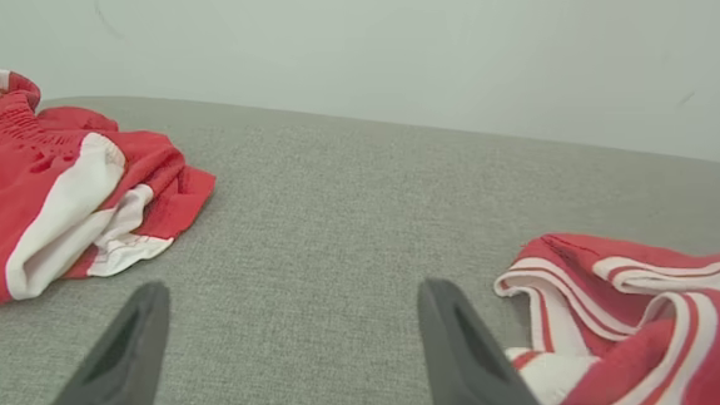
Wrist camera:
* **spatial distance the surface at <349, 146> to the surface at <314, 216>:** 11.3 centimetres
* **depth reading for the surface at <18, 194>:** 25.4 centimetres
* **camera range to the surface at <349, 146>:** 42.8 centimetres
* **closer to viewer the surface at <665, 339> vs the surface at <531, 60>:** the surface at <665, 339>
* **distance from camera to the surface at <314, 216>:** 32.6 centimetres
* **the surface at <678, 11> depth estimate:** 61.2 centimetres
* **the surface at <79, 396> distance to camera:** 7.7 centimetres
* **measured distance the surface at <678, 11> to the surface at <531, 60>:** 13.2 centimetres
